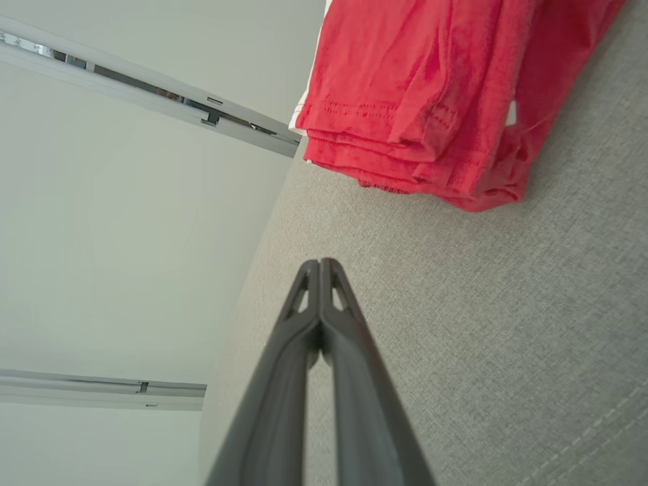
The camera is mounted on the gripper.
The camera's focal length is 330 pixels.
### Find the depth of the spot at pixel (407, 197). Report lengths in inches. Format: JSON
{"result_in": 9.2}

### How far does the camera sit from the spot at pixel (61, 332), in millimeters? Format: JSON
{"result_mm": 1013}

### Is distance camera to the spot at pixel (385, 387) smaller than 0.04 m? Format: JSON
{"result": false}

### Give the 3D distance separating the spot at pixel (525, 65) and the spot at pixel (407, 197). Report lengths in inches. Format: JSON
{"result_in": 4.0}

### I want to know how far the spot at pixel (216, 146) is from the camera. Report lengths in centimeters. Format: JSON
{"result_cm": 83.0}

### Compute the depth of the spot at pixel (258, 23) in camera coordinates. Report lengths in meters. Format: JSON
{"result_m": 0.708}

